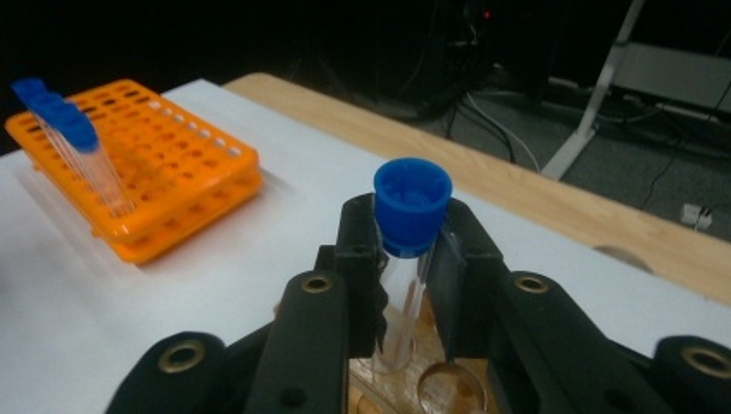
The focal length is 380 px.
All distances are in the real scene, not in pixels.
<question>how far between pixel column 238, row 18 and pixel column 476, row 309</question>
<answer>144.6 centimetres</answer>
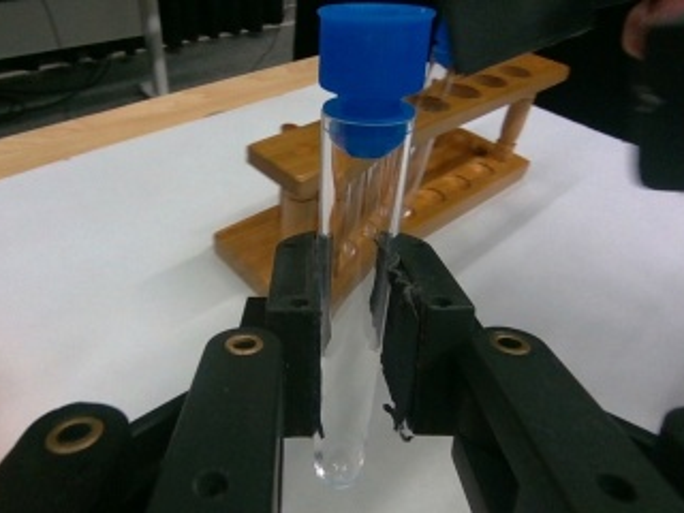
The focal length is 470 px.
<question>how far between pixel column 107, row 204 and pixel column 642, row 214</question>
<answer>37.5 centimetres</answer>
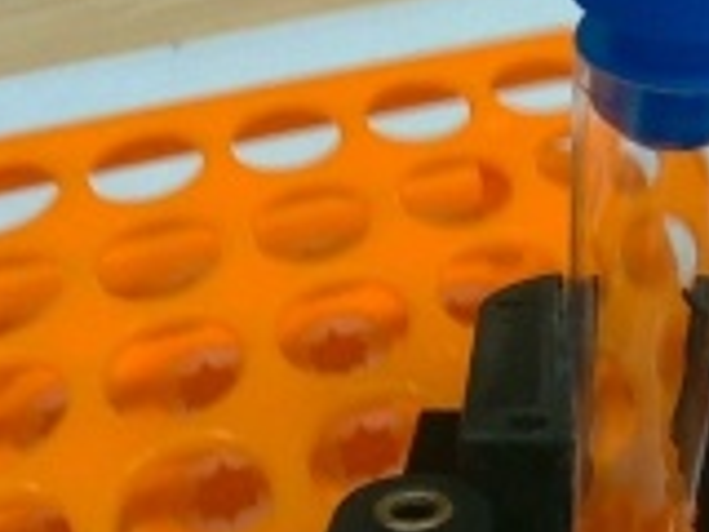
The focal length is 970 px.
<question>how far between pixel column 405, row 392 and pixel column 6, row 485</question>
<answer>4.8 centimetres</answer>
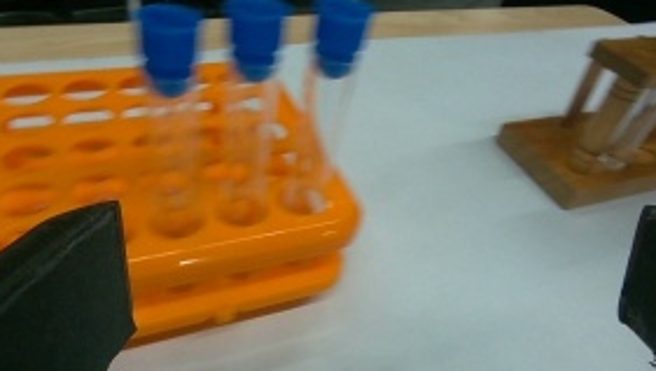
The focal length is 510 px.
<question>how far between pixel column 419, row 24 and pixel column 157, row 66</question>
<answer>43.2 centimetres</answer>
